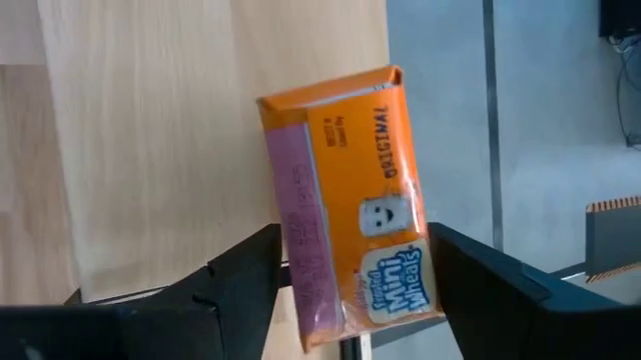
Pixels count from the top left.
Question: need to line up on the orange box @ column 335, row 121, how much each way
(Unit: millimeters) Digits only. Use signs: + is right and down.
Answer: (-8, -40)

